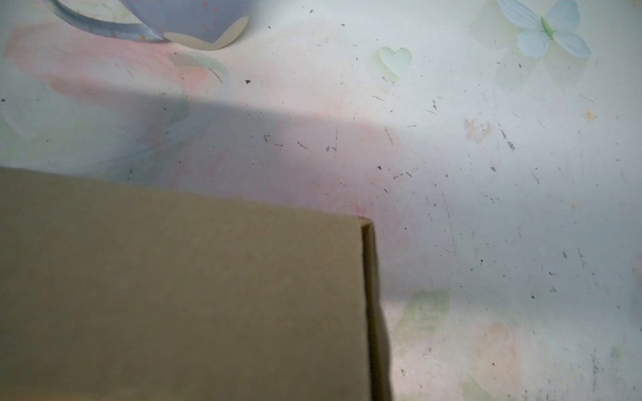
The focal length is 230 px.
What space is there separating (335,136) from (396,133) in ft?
0.187

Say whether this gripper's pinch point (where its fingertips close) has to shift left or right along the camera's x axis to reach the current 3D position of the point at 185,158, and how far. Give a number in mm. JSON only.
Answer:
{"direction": "left", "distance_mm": 115}

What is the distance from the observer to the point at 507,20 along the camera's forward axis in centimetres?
25.5

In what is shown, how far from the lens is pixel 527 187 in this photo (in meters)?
0.211

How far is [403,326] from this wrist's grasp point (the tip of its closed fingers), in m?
0.104

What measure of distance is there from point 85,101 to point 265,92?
146mm

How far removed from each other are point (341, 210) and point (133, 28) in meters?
0.213

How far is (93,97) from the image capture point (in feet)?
0.619

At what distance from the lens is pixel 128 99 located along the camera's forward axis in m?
0.191

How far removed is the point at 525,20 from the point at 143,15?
1.234 ft

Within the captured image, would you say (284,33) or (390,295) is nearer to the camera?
(390,295)

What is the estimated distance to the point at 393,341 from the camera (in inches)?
6.69

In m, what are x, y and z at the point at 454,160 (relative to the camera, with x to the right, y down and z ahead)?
(0.118, -0.043, 0.209)

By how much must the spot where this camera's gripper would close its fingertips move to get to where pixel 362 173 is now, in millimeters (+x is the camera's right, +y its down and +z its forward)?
(32, -80, 103)

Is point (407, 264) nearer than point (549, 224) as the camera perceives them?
Yes

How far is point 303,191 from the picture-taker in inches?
7.41

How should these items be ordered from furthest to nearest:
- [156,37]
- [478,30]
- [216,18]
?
[478,30], [156,37], [216,18]

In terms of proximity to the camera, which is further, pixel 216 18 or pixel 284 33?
pixel 284 33

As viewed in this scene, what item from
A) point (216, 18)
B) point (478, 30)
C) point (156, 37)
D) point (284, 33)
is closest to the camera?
point (216, 18)

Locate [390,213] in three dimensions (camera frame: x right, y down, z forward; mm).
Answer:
(54, 3, 192)

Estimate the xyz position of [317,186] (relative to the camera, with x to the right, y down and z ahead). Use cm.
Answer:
(-0.8, -1.8, 19.1)

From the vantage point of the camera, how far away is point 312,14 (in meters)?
0.229

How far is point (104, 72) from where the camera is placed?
0.195 meters

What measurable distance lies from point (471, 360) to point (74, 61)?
399 mm

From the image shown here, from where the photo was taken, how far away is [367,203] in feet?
0.629

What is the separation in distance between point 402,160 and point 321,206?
0.084m

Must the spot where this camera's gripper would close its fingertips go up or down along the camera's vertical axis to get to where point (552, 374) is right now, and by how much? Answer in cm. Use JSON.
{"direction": "down", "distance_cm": 7.0}
